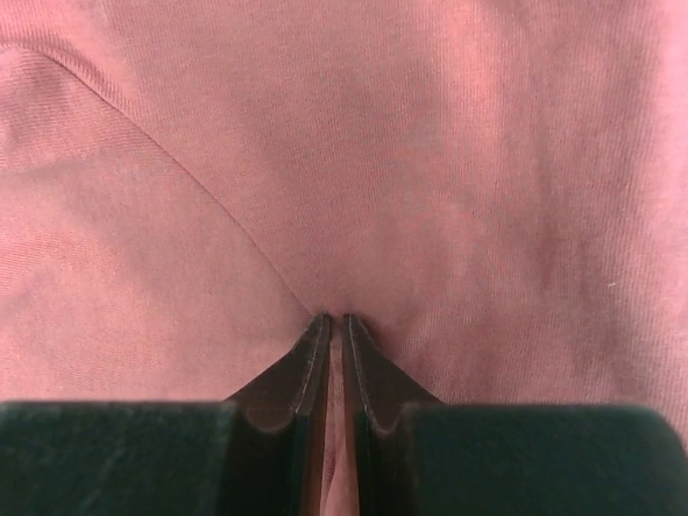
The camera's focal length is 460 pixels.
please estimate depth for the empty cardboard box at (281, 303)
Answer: There isn't an empty cardboard box in this view.
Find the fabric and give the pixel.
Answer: (433, 133)
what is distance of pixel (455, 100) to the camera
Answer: Roughly 10.6 centimetres from the viewpoint.
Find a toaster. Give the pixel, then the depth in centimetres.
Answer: I don't see any toaster in this image.
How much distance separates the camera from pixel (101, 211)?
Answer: Approximately 12.3 centimetres.
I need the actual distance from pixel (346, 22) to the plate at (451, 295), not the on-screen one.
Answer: The camera can't see the plate from here.
